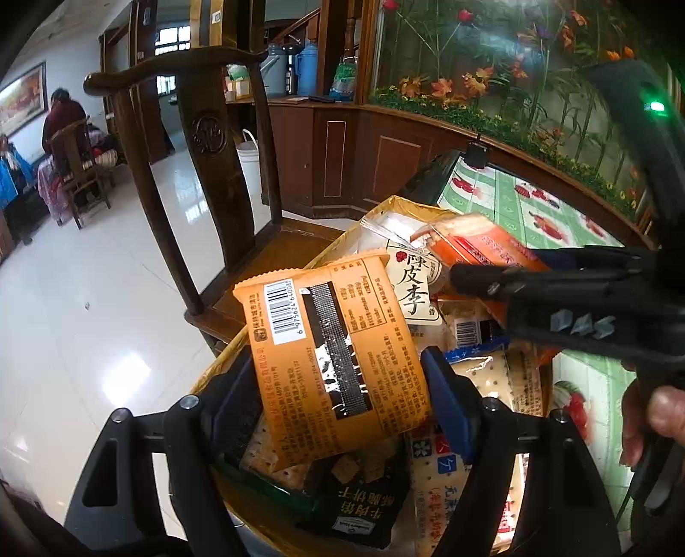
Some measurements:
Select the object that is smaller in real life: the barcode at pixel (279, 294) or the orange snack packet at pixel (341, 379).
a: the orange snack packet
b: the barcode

b

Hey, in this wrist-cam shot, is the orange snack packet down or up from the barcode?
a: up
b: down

b

